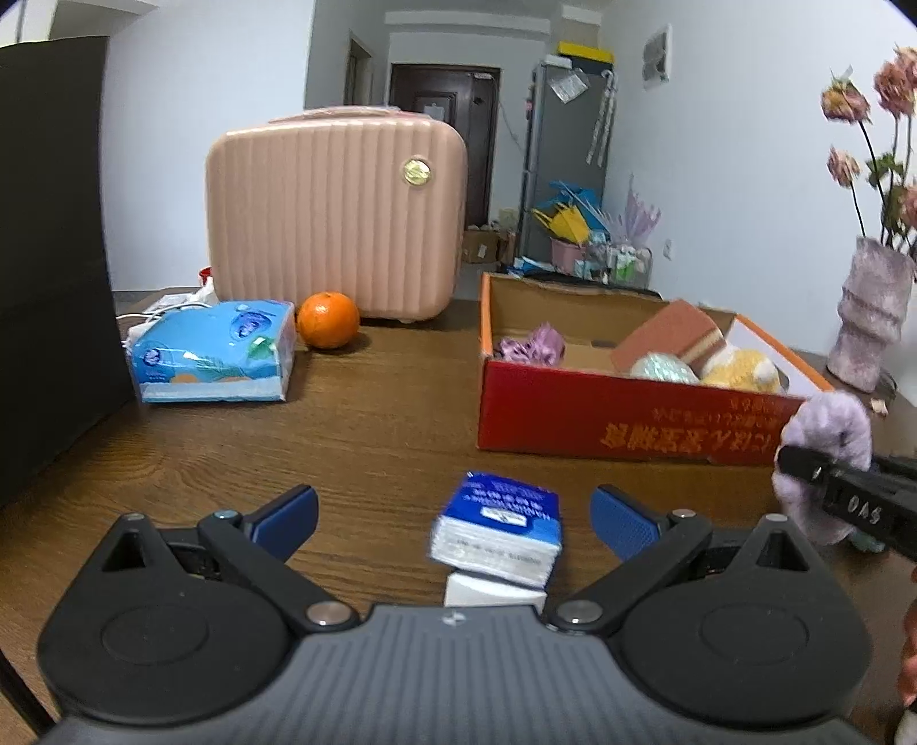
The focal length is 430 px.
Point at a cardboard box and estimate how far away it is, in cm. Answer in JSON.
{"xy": [577, 407], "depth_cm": 27.1}
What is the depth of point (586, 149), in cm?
254.1
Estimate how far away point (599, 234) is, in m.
2.191
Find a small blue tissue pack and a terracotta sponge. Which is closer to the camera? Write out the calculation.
Small blue tissue pack: at (498, 526), depth ~ 17.0 cm
Terracotta sponge: at (682, 332), depth ~ 34.4 cm
Depths: 17.0 < 34.4
Closer: small blue tissue pack
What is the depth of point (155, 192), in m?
2.285
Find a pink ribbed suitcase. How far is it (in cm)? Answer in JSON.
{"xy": [348, 200], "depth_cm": 41.3}
